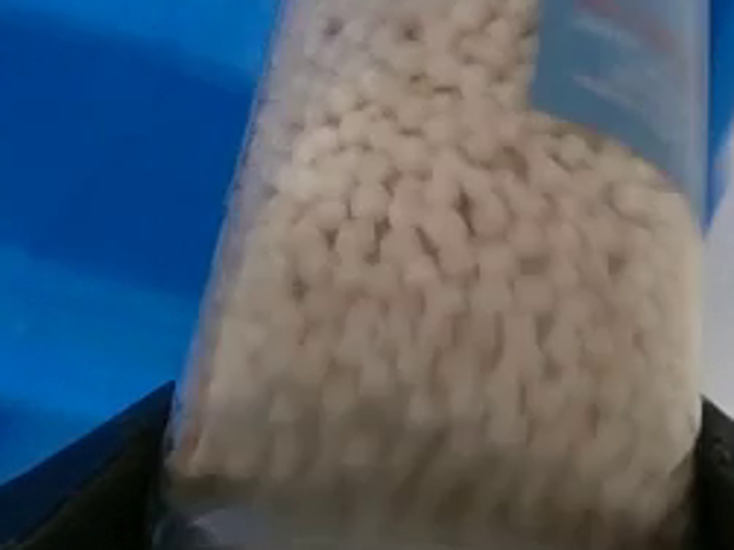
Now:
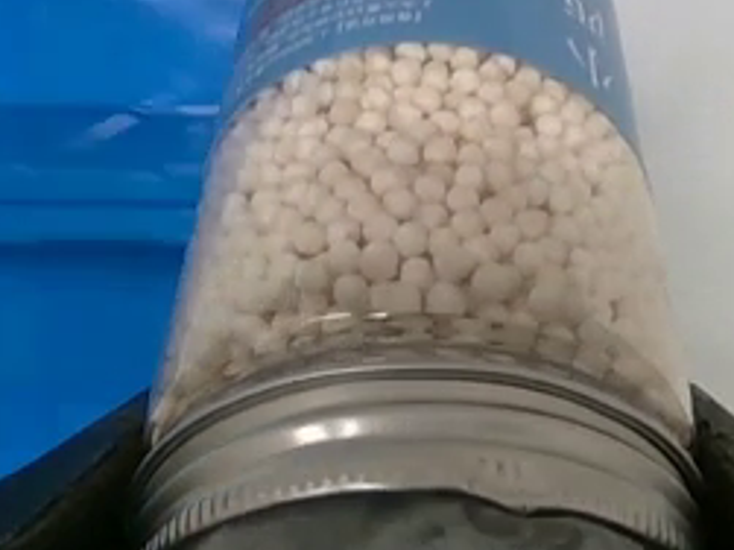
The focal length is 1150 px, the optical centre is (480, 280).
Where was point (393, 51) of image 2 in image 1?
moved
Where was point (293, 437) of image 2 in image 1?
moved
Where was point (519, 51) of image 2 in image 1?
moved
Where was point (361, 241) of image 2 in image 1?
moved
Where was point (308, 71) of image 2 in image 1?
moved
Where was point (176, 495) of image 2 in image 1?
on the gripper
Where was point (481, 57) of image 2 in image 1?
moved
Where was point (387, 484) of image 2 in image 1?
moved
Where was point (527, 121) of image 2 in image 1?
moved
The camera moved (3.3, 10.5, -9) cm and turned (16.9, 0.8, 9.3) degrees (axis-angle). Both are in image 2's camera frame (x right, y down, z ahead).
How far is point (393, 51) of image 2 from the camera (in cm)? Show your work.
Match in image 1: it moved, so can't triangulate
Depth ≈ 13.6 cm
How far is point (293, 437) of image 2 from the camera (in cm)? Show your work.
Match in image 1: it moved, so can't triangulate
Depth ≈ 9.9 cm
